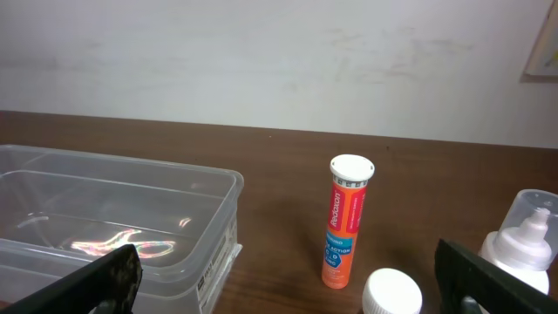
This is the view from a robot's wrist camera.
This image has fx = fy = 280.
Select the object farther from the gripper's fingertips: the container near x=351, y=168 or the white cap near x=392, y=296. The container
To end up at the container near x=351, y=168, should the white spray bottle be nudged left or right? Left
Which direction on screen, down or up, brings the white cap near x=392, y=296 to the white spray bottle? Up
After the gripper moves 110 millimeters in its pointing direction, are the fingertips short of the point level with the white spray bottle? No
